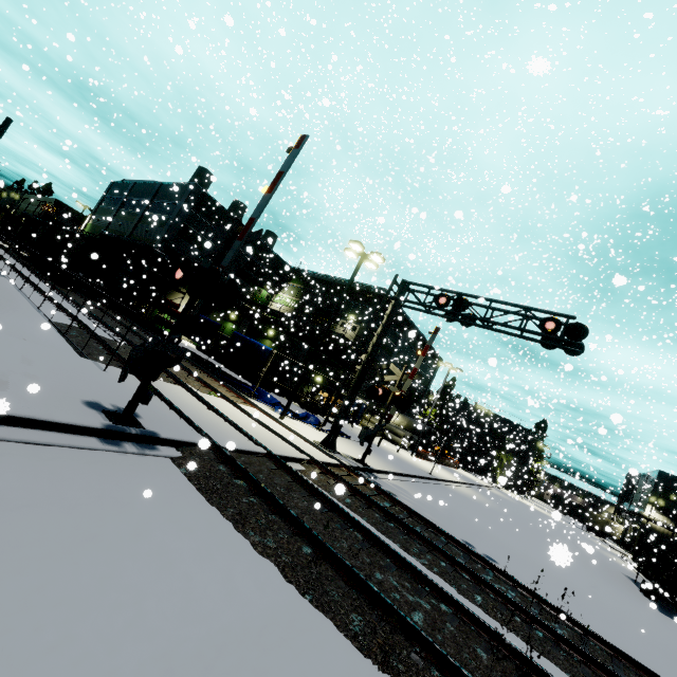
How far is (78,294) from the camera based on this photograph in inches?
1096

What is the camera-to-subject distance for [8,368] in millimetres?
7020

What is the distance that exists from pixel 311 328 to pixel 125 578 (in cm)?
3738

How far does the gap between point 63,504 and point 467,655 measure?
20.9 ft

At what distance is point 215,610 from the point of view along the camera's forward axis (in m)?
3.90

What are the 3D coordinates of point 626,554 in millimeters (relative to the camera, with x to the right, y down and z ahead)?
(40130, 30116, 47125)

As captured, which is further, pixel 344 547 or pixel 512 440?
pixel 512 440

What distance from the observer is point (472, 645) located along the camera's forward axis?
224 inches

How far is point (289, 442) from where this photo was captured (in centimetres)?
1265

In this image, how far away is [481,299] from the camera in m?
5.50

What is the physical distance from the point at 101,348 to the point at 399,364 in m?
37.4

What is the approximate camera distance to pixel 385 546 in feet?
24.7

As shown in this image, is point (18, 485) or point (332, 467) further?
point (332, 467)

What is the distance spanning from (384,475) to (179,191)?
3549 centimetres

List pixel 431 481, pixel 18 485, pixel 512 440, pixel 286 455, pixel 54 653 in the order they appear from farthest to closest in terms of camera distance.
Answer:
pixel 512 440, pixel 431 481, pixel 286 455, pixel 18 485, pixel 54 653

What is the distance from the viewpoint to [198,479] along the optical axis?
681 cm

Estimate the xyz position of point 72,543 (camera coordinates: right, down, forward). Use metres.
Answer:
(-3.04, 2.34, 3.87)

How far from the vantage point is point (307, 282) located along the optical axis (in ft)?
146

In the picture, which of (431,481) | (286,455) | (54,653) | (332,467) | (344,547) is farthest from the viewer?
(431,481)

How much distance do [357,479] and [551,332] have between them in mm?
8987

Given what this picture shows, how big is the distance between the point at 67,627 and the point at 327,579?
3.60 metres

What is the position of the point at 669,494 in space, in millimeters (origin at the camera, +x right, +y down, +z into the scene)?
(55908, 26389, 57250)

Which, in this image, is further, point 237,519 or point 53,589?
point 237,519
